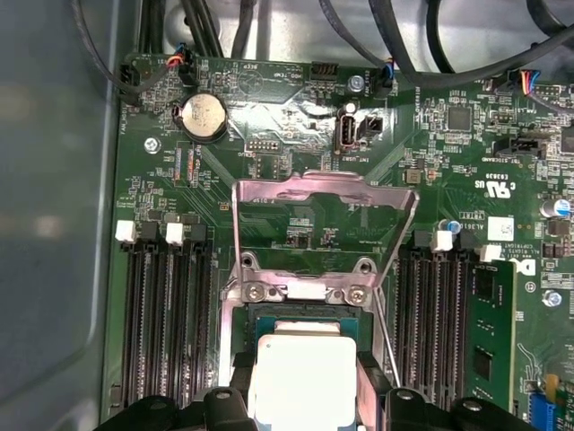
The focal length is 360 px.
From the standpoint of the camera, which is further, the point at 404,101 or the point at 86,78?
the point at 404,101

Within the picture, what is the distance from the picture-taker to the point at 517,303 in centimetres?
17.1

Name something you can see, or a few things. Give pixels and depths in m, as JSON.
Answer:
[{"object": "green motherboard", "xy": [270, 118], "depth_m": 0.168}, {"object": "open socket", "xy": [270, 314], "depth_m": 0.157}, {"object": "cpu", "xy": [300, 360], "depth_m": 0.150}]

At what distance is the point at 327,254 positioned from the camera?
0.548ft

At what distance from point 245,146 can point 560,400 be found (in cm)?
18.2

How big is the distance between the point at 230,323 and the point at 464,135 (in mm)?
144

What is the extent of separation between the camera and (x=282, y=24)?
0.605 ft

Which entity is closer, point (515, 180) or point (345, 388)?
point (345, 388)

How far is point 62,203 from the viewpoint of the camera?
0.128 metres

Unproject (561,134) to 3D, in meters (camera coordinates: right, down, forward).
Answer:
(0.137, -0.042, 0.175)

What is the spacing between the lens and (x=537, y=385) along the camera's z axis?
0.169 metres

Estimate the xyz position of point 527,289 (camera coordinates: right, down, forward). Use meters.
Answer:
(0.118, 0.034, 0.171)

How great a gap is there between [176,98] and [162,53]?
0.023m

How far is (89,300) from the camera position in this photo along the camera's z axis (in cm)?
15.1

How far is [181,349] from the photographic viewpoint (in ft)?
0.527

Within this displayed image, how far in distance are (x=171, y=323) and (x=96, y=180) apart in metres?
0.071

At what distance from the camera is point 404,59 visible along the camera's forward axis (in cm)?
14.2

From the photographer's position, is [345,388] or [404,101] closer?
[345,388]
